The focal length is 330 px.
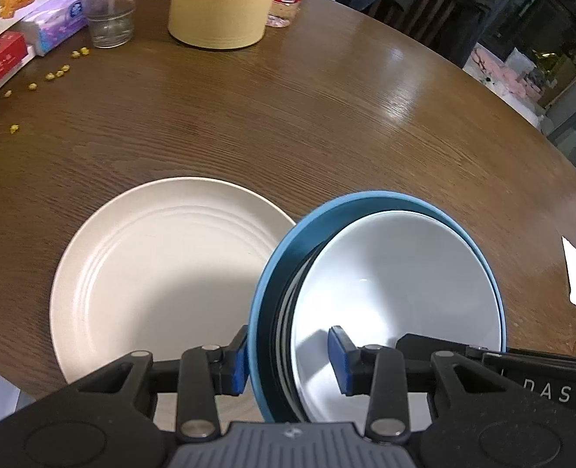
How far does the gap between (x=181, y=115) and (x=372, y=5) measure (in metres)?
1.132

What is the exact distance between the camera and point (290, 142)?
13.62 inches

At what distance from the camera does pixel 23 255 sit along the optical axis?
0.215 meters

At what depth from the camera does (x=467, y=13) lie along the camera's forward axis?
35.51 inches

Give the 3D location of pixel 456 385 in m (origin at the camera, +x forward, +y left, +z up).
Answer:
(0.070, -0.044, -0.039)

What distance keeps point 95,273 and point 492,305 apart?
0.256 metres

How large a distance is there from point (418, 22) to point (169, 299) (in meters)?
1.377

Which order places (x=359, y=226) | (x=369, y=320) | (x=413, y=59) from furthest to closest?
(x=413, y=59) → (x=369, y=320) → (x=359, y=226)

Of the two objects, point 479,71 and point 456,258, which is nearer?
point 456,258

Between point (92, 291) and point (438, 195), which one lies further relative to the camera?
point (438, 195)

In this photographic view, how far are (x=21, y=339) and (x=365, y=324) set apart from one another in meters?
0.263

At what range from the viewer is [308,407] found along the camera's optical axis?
11.1 cm

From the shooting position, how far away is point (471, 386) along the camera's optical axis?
0.248 ft

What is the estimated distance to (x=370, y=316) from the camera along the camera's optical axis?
0.548ft

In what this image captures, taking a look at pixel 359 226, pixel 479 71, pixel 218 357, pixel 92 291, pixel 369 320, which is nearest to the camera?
pixel 218 357

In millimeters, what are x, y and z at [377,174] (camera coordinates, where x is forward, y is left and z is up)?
(361, -102, 69)

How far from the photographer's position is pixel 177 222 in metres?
0.247

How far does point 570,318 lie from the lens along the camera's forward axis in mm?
382

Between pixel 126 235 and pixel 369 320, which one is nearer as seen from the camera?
pixel 369 320

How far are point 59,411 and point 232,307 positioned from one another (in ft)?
0.615

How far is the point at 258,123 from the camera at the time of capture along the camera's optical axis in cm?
34.5

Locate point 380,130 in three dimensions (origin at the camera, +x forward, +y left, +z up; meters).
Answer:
(0.401, -0.120, 0.138)

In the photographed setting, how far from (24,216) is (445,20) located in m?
1.447
